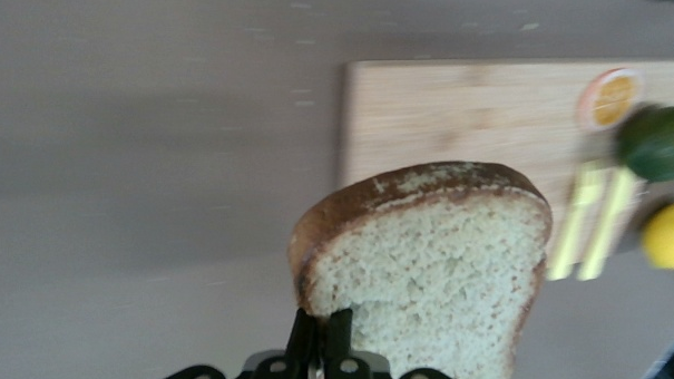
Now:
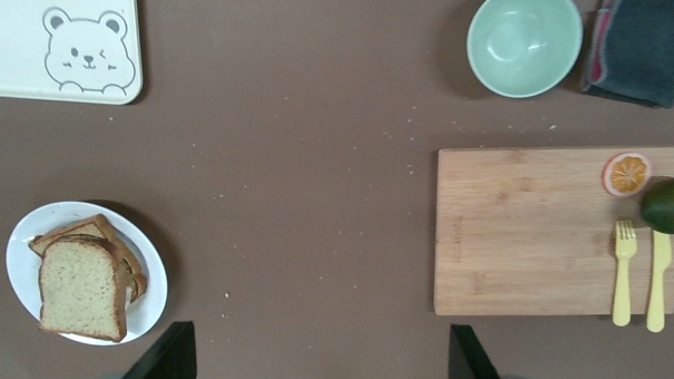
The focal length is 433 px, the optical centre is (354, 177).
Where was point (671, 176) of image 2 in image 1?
[658, 102]
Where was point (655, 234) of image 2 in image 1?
[616, 175]
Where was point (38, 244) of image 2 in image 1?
out of view
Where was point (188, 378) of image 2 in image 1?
on the gripper
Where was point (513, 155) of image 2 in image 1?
[471, 73]
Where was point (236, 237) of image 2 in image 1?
out of view
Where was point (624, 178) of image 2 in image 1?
[608, 106]
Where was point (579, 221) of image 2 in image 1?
[541, 166]
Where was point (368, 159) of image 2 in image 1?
[222, 82]
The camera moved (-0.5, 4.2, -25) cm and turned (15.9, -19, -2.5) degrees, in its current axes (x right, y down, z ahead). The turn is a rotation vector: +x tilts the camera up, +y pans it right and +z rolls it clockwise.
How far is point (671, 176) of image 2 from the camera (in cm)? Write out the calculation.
Same point in image 1: (658, 102)
Lens distortion: small
Without the rotation = (658, 102) rotated by (-15.9, 19, 2.5) degrees = (949, 241)
Disparity in x = 949 − 671 = 278 px
Pixels from centre = 949 − 354 = 595 px
Depth = (focal length × move right − pixels from centre × move ahead) ÷ disparity = (433 × (-0.5) − 595 × (-25)) ÷ 278 = (-216.5 − (-14875)) ÷ 278 = 14658.5 ÷ 278 = 52.7 cm
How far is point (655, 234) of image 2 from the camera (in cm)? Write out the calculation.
Same point in image 1: (616, 175)
Lens distortion: small
Without the rotation = (616, 175) rotated by (-15.9, 19, 2.5) degrees = (894, 341)
Disparity in x = 894 − 655 = 239 px
Pixels from centre = 894 − 354 = 540 px
Depth = (focal length × move right − pixels from centre × move ahead) ÷ disparity = (433 × (-0.5) − 540 × (-25)) ÷ 239 = (-216.5 − (-13500)) ÷ 239 = 13283.5 ÷ 239 = 55.6 cm
